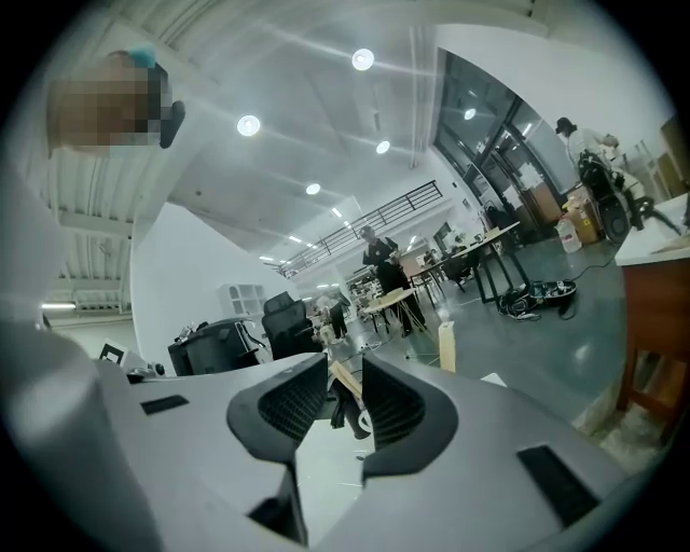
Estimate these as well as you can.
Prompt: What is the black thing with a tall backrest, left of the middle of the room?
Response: An office chair.

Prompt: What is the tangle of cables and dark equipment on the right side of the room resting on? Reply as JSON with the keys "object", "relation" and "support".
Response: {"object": "tangle of cables and dark equipment", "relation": "on", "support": "floor"}

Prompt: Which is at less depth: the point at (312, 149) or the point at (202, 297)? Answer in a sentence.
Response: I'd say the point at (202, 297).

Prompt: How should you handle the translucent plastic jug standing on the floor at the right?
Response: Keep it upright and grip gently.

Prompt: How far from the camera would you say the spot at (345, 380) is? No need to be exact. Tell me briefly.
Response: Maybe 0.3 meters.

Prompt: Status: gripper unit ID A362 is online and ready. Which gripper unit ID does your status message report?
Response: The status message reports gripper unit ID A362.

